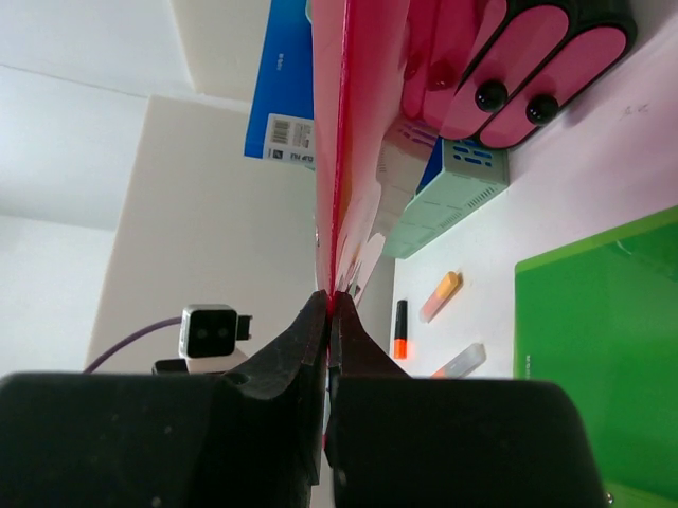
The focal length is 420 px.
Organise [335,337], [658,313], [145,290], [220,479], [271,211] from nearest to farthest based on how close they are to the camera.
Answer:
[220,479] → [335,337] → [658,313] → [145,290] → [271,211]

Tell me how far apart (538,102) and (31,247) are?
2.215 metres

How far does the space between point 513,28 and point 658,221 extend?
189mm

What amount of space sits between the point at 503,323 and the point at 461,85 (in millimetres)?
264

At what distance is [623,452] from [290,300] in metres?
0.631

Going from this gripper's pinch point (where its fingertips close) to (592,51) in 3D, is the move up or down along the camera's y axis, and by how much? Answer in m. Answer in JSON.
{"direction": "up", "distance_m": 0.190}

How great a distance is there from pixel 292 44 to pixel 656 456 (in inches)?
21.44

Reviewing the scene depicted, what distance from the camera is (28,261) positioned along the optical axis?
1.869 metres

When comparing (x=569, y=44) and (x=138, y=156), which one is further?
(x=138, y=156)

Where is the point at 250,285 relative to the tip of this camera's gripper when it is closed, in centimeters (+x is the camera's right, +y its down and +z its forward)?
(-19.0, 4.9, 68.4)

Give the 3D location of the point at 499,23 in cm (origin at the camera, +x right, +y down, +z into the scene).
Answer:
(12.2, -18.3, 33.1)

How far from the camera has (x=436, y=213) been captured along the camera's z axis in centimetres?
59.5

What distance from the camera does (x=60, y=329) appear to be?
184.5 cm

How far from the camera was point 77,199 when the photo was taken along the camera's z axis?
5.249ft

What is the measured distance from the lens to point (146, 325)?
2.520ft

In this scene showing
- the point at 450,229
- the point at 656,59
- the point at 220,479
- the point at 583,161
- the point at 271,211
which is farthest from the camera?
the point at 271,211

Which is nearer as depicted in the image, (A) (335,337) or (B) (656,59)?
(A) (335,337)

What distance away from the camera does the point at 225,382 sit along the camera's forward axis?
38 millimetres

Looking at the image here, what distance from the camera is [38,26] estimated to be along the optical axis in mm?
734

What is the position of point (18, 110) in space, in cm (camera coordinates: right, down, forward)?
(-80.6, -34.4, 100.5)

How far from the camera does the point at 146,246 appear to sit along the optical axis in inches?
31.56

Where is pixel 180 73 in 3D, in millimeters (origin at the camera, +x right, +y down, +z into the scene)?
(-340, -360, 836)

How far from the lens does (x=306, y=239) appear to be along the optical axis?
0.886 metres

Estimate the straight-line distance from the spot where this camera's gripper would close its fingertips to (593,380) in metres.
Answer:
0.297

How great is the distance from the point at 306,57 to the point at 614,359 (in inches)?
18.25

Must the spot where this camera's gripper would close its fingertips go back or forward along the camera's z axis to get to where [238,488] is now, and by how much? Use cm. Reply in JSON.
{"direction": "back", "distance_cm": 10.7}

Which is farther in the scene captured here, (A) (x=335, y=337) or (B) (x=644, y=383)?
(B) (x=644, y=383)
